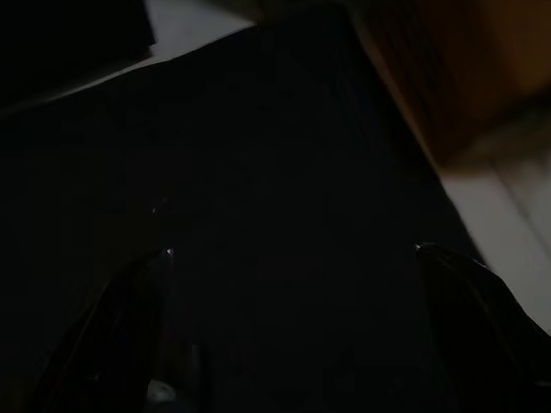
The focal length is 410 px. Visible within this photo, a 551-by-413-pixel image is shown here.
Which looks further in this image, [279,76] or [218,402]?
[279,76]

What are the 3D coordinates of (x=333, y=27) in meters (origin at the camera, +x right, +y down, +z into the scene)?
(0.107, -0.334, 0.771)

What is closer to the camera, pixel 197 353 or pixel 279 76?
pixel 197 353

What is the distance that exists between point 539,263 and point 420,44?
380 mm

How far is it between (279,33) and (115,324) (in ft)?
2.533

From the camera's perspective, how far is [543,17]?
0.448 metres

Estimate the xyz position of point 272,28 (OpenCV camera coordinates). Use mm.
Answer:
(-6, -332, 766)

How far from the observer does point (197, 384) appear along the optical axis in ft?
1.844

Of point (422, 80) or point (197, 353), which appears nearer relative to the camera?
point (197, 353)

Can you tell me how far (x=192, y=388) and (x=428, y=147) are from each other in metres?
0.526

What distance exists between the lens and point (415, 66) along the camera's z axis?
69.8 centimetres

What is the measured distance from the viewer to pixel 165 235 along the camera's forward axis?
63.5 cm

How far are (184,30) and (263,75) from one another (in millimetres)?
174

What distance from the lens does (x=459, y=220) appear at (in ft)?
2.141

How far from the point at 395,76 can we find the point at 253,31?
0.898ft

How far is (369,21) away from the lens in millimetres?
794

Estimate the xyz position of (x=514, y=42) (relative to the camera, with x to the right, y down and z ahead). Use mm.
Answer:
(269, -185, 475)

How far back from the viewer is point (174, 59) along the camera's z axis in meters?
0.741

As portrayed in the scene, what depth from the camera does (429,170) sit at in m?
0.682

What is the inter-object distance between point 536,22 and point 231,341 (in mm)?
533

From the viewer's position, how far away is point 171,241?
63.1 cm
